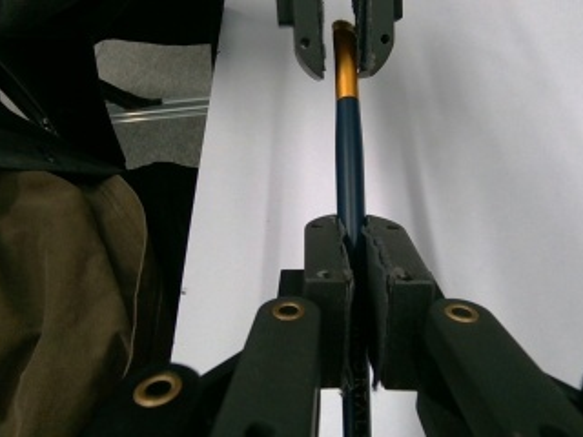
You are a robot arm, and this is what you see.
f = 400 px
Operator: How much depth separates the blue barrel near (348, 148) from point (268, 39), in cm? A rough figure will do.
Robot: 22 cm.
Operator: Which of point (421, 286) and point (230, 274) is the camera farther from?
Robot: Point (230, 274).
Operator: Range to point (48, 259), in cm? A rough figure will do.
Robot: 29 cm.
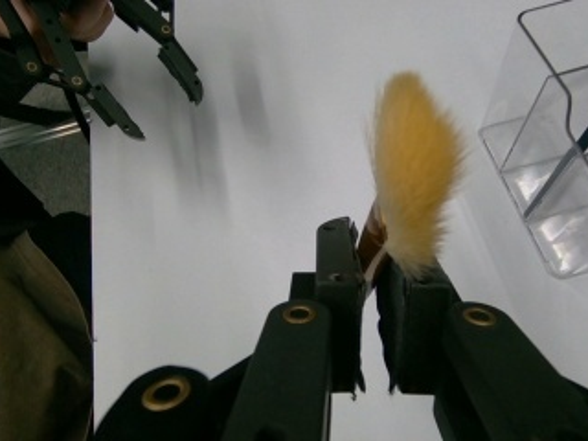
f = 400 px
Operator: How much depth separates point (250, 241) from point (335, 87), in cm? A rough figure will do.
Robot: 5 cm.
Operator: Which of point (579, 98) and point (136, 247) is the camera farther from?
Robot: Point (136, 247).
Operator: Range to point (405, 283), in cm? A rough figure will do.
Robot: 8 cm.
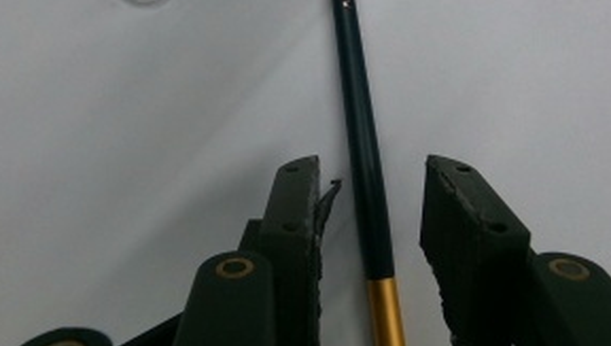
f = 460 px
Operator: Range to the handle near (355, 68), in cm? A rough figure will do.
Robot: 12 cm.
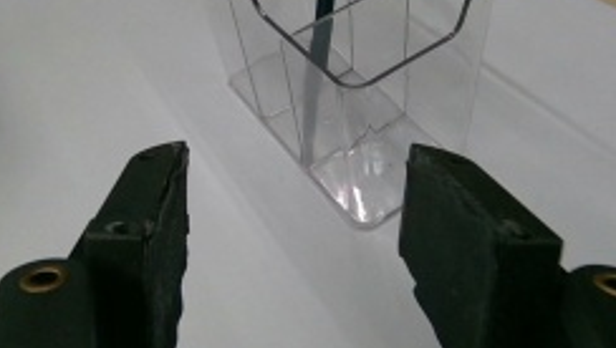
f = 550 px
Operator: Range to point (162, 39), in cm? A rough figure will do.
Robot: 34 cm.
